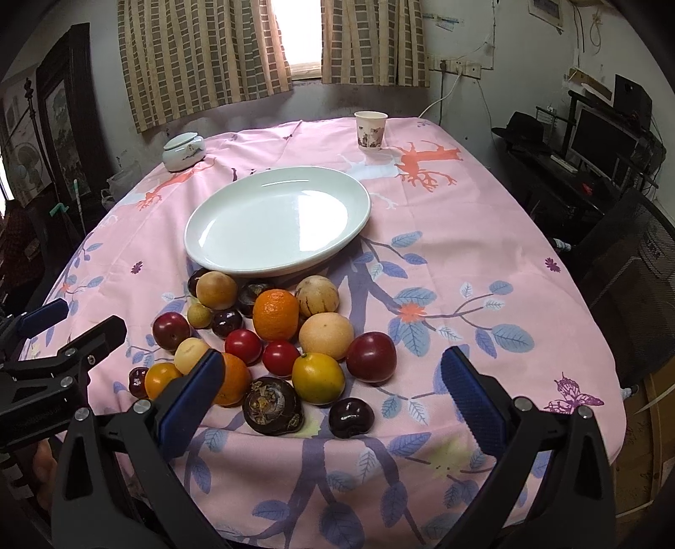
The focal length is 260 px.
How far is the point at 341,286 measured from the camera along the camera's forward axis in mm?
275

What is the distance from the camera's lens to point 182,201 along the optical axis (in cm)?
45.2

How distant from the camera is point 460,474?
0.413 ft

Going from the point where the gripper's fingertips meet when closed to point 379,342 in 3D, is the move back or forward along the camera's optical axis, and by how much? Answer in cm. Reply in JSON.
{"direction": "forward", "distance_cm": 6.0}

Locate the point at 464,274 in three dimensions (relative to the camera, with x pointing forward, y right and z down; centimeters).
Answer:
(26.3, 14.5, -0.2)

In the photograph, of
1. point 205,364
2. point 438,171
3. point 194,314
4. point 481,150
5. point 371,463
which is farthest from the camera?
point 481,150

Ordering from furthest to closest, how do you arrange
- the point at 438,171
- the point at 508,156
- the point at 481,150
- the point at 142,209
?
1. the point at 481,150
2. the point at 508,156
3. the point at 142,209
4. the point at 438,171

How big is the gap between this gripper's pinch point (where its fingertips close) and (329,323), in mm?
80

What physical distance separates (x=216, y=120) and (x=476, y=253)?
4.549 feet

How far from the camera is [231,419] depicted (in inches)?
6.99

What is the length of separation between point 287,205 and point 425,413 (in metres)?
0.331

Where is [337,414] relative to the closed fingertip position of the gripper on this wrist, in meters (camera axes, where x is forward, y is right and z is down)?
(0.036, 0.001, 0.061)

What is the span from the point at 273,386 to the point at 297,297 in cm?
8.7

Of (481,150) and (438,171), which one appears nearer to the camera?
(438,171)

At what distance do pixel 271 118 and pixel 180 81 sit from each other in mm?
571

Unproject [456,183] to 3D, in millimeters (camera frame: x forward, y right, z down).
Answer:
(394, 212, -161)

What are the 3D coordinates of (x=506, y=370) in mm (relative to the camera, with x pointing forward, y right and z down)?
(181, 153, 84)

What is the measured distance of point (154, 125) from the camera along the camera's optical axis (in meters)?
0.980

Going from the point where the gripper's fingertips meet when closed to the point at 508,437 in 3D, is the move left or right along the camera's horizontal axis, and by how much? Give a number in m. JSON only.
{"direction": "right", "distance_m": 0.051}

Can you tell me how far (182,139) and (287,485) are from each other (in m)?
0.800

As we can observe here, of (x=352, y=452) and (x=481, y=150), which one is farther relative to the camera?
(x=481, y=150)

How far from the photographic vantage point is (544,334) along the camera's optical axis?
192 mm

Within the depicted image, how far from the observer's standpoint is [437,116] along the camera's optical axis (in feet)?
3.397

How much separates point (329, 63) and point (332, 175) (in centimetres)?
86.0

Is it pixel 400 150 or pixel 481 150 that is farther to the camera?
pixel 481 150

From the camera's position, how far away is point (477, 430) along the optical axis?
70 mm

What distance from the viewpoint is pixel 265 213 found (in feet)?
1.219
